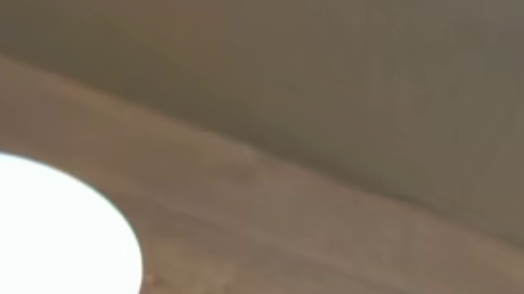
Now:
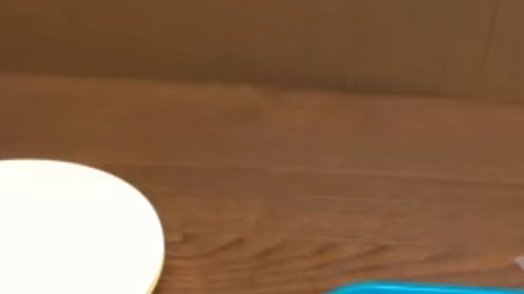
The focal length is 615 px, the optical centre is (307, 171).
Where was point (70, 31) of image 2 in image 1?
[96, 42]
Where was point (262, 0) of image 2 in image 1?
[285, 73]
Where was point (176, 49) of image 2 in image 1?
[190, 91]
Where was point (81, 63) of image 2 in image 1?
[96, 74]
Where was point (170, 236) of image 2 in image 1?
[146, 276]
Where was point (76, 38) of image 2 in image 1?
[99, 51]
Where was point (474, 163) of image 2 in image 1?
[437, 282]
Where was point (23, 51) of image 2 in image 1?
[43, 46]
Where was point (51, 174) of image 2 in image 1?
[49, 184]
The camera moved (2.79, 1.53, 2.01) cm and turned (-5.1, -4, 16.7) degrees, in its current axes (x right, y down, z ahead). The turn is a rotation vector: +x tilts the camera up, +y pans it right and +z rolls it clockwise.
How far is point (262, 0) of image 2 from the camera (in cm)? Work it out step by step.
Same point in image 1: (285, 73)
Lens distortion: small
Corrected for the turn = (285, 73) rotated by (5.1, 4, -16.7) degrees = (292, 21)
Disparity in x = 292 - 262 = 30 px
Pixels from centre = 292 - 307 = -15 px
Depth = (focal length * move right - pixels from centre * move ahead) / disparity = (615 * 2.79 - (-15) * 2.01) / 30 = (1715.85 - (-30.15)) / 30 = 1746 / 30 = 58.2 cm
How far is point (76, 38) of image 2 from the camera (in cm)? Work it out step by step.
Same point in image 1: (99, 51)
Lens distortion: small
Corrected for the turn = (99, 51) rotated by (5.1, 4, -16.7) degrees = (109, 56)
Disparity in x = 109 - 76 = 33 px
Pixels from centre = 109 - 307 = -198 px
Depth = (focal length * move right - pixels from centre * move ahead) / disparity = (615 * 2.79 - (-198) * 2.01) / 33 = (1715.85 - (-397.98)) / 33 = 2113.83 / 33 = 64.1 cm
